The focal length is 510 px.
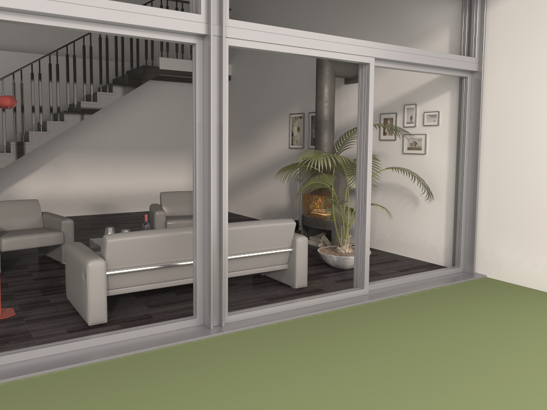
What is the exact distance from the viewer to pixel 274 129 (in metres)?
8.93

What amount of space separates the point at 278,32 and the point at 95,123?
6.77 meters

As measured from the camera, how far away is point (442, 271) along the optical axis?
553 centimetres

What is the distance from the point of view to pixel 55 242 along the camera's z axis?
18.8 feet

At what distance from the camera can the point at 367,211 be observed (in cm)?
473

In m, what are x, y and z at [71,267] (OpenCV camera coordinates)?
(-1.69, 0.52, 4.29)

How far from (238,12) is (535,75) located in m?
6.28

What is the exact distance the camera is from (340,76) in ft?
22.8

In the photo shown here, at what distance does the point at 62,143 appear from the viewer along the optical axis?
9.51 metres

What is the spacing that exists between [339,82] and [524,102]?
2.91 metres

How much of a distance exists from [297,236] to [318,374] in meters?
1.89

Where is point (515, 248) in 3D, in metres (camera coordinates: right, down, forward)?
(2.50, 0.45, 5.29)

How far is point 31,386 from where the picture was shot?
3.02 m

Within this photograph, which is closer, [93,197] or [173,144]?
[93,197]

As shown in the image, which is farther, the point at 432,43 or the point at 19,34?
the point at 19,34

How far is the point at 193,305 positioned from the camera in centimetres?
401

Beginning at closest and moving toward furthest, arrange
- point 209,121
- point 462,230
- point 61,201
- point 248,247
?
point 209,121
point 248,247
point 462,230
point 61,201

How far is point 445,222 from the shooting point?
602cm

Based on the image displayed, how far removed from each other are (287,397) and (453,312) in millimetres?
2108

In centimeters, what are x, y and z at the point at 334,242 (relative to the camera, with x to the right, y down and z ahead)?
(80, 49, 678)

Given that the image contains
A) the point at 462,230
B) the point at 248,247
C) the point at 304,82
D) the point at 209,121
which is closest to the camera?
the point at 209,121

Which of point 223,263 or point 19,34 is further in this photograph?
point 19,34

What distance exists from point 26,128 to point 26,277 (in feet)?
15.4
